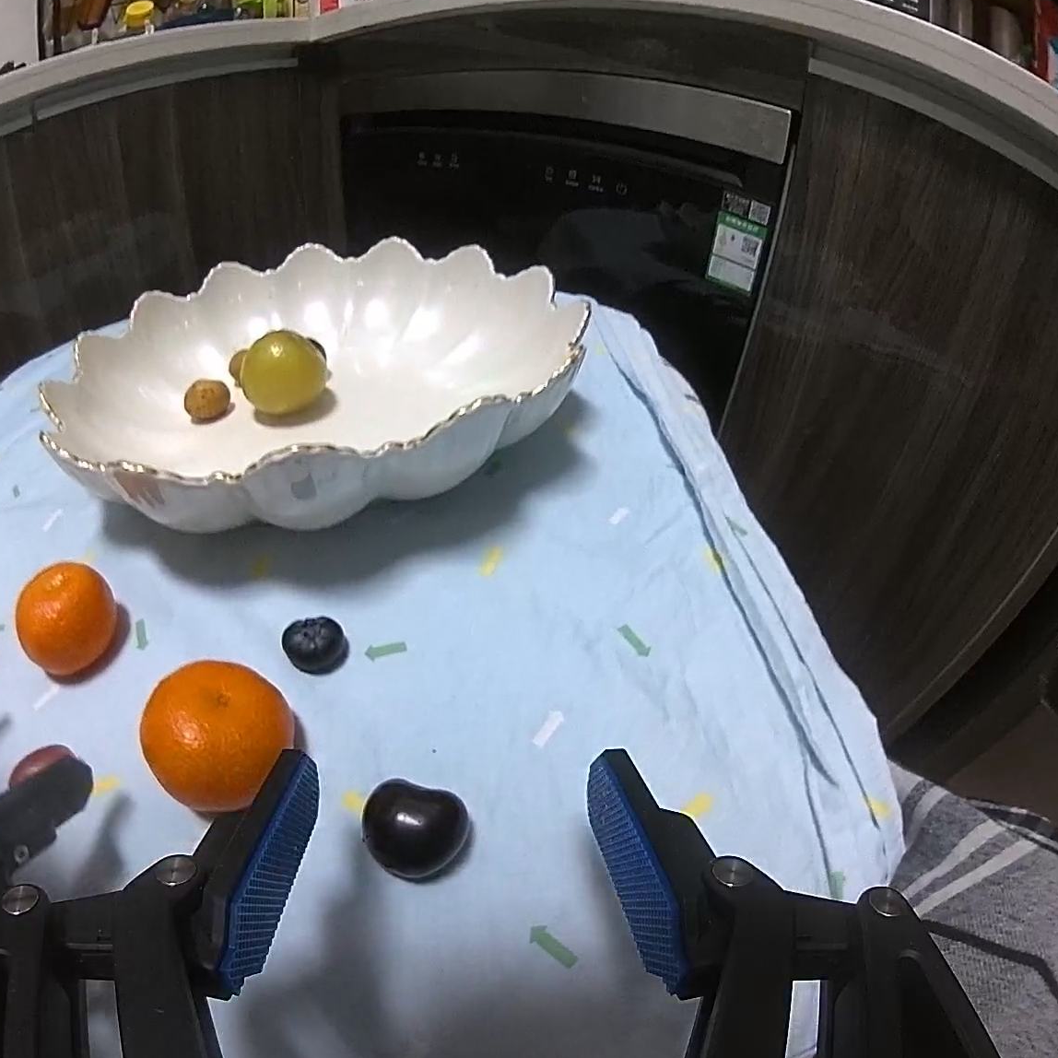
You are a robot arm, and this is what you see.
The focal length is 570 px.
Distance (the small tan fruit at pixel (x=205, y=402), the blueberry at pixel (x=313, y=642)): 184 mm.
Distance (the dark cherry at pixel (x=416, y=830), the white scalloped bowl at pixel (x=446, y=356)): 283 mm.
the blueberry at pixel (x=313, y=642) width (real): 22 mm.
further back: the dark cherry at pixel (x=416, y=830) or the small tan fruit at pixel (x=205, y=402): The small tan fruit.
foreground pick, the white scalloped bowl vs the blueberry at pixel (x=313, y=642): The blueberry.
